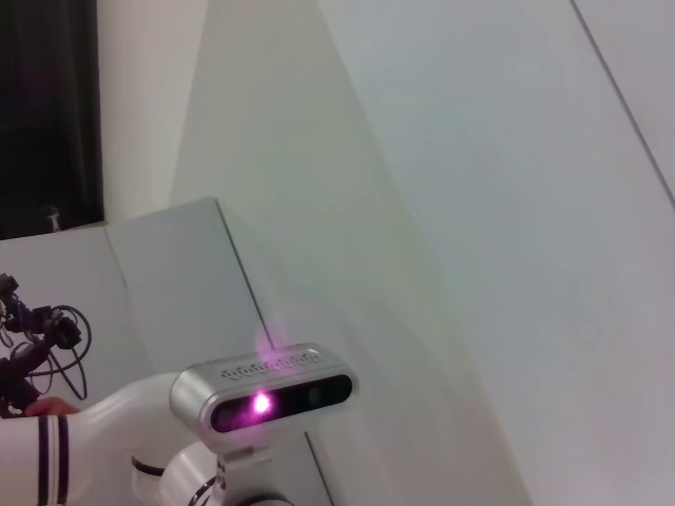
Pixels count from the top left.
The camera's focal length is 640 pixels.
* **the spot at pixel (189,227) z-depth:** 1.87 m
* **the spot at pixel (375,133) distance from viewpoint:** 0.86 m
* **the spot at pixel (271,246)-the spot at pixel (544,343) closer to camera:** The spot at pixel (544,343)
